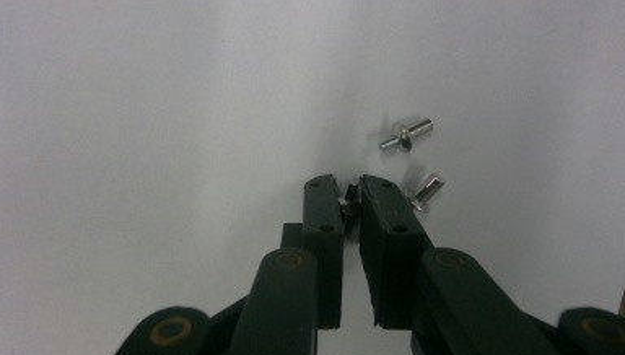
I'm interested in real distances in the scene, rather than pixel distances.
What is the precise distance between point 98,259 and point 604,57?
0.168m

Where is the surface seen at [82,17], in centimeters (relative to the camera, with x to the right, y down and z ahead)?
(-6.6, -4.6, 10.2)

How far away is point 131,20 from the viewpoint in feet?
0.336

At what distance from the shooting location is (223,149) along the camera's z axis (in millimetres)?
107

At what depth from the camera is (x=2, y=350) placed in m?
0.115

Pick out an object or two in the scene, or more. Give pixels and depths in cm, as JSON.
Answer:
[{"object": "small dark fastener", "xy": [349, 199], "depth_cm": 10.2}]

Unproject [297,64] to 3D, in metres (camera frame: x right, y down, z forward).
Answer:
(-0.004, -0.033, 0.104)

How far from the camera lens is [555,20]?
0.103 m

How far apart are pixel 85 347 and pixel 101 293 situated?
20mm

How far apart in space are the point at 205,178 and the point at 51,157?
0.154ft

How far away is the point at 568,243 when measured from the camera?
0.112 meters

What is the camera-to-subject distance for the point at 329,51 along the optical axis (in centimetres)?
10.3

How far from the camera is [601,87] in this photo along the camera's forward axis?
0.106 m

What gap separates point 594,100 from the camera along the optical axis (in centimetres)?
10.6
